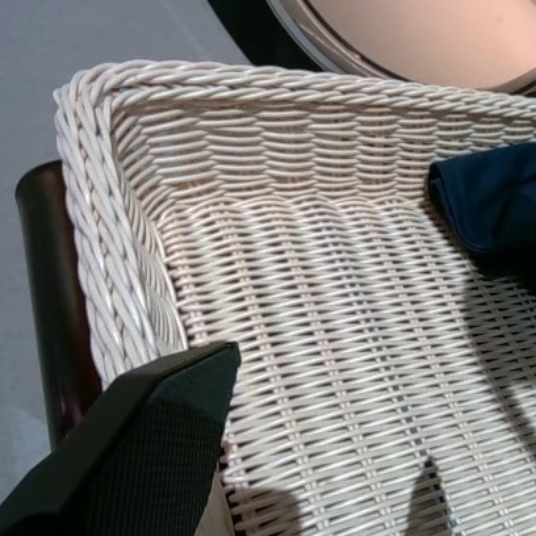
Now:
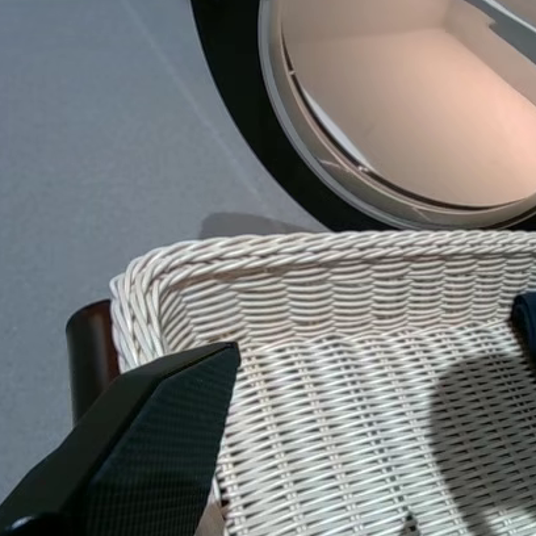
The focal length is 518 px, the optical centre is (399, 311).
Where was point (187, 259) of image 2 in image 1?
[143, 78]
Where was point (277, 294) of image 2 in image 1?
[251, 140]
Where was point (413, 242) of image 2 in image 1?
[401, 91]
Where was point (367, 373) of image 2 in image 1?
[350, 237]
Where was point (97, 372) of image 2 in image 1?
[51, 215]
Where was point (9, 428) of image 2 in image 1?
out of view
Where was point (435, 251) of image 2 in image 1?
[426, 105]
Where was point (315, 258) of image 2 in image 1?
[292, 96]
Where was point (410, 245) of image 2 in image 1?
[398, 94]
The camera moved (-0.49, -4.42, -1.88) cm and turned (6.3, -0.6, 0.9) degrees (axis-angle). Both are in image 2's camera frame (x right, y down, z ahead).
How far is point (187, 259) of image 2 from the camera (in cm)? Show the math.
Same point in image 1: (143, 78)
Lens distortion: small
With the camera's turn undone = (143, 78) rotated by (-6.3, 0.6, -0.9) degrees = (157, 148)
Shift in y = 148 - 259 = -111 px
Pixels from centre = 148 - 311 = -163 px
Depth = (focal length · move down - pixels from centre · move ahead) / shift = (518 · (-4.42) - (-163) · (-1.88)) / (-111) = (-2289.56 - 306.44) / (-111) = -2596 / (-111) = 23.4 cm
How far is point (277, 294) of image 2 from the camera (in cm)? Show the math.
Same point in image 1: (251, 140)
Lens distortion: small
With the camera's turn undone = (251, 140) rotated by (-6.3, 0.6, -0.9) degrees = (259, 204)
Shift in y = 204 - 294 = -90 px
Pixels from centre = 204 - 311 = -107 px
Depth = (focal length · move down - pixels from centre · move ahead) / shift = (518 · (-4.42) - (-107) · (-1.88)) / (-90) = (-2289.56 - 201.16) / (-90) = -2490.72 / (-90) = 27.7 cm
